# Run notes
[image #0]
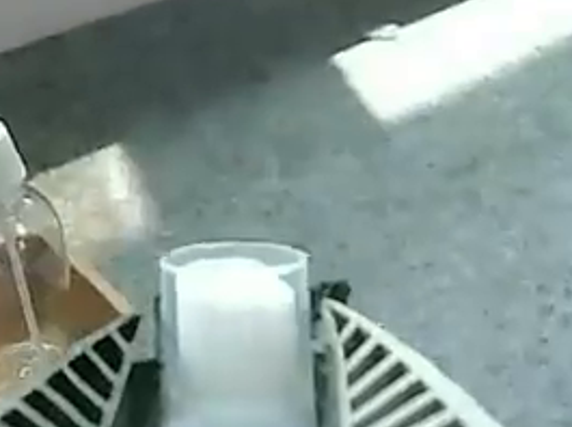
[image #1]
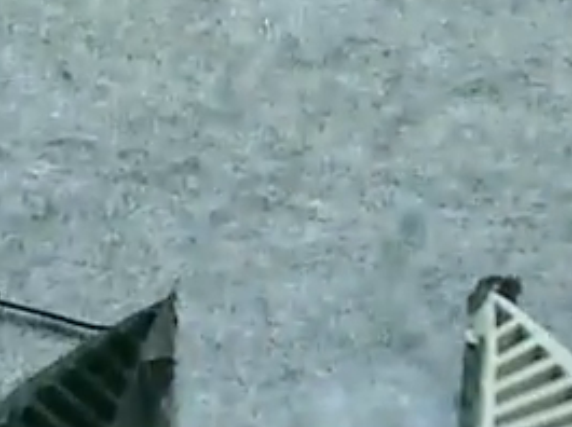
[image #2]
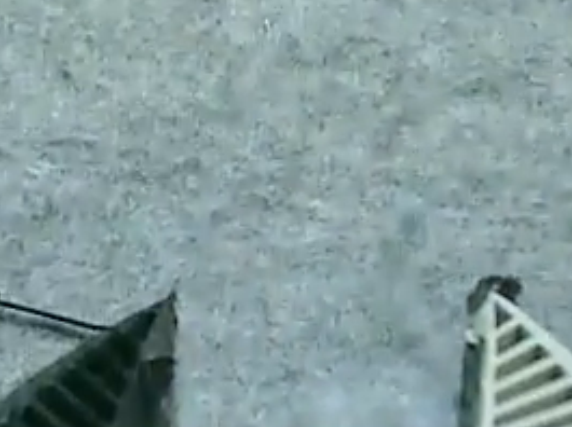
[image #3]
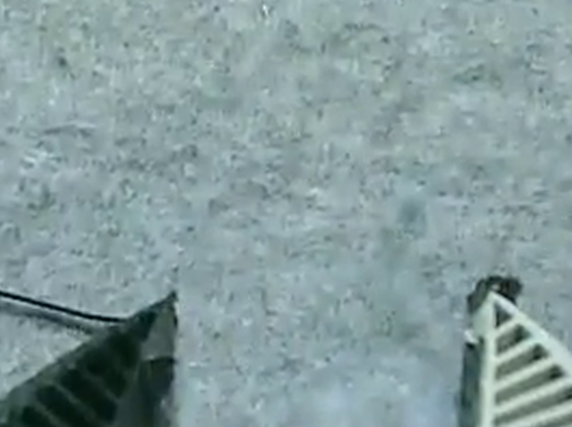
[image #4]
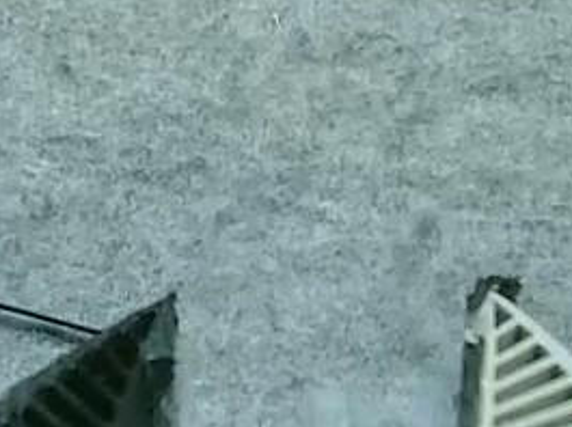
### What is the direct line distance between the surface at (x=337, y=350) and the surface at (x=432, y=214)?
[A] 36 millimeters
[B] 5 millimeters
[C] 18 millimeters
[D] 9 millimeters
A

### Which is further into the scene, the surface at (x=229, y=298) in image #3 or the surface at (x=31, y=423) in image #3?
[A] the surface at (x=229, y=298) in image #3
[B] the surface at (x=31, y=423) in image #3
A

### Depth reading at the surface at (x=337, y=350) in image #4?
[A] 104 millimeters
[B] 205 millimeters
B

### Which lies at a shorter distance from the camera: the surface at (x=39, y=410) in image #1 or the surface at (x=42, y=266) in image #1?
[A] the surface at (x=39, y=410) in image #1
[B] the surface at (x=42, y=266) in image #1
A

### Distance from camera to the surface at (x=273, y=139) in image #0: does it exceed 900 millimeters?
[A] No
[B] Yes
A

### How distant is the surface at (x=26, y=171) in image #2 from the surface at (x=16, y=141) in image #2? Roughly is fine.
8 millimeters

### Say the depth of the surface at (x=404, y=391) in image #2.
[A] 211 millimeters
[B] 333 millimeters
A

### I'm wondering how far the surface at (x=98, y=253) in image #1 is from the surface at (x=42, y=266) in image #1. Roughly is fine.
13 millimeters

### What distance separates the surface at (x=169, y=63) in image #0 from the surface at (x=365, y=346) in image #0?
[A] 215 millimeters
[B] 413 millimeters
B

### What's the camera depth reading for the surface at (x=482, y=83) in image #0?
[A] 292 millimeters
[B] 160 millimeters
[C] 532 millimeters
C

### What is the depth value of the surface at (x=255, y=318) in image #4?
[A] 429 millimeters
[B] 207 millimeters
B

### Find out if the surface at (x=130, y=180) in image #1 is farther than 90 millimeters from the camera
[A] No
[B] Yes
B

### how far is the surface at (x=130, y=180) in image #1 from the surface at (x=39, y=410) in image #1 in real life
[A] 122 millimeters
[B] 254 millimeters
A

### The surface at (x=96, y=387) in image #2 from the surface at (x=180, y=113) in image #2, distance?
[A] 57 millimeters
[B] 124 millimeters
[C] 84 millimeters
B

